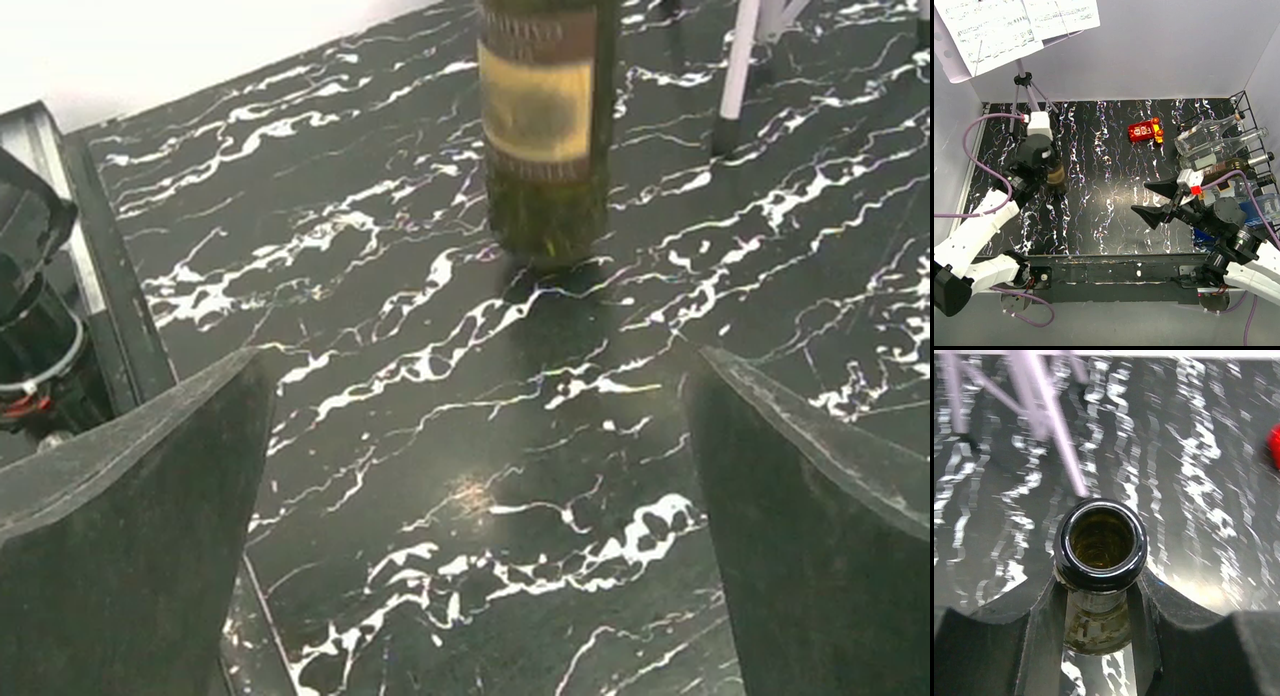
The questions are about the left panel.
(1) Would the gripper have to move left or right to meet the wine bottle @ [545, 107]? Reply in plain English.
Solution: Right, that's it.
(2) How far past the fingertips, in the pointing direction, is the wine bottle @ [545, 107]? A rough figure will do. Reply in plain English.
Solution: Still 25 centimetres.
